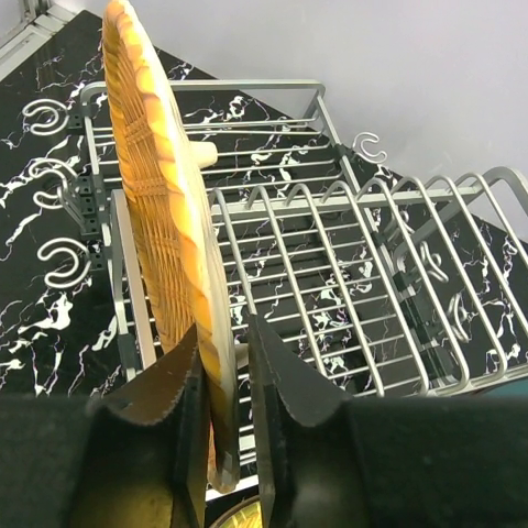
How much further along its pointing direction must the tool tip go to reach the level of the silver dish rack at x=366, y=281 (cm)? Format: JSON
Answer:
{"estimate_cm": 25.6}
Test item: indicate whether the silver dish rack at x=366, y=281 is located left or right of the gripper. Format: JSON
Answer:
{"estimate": "right"}
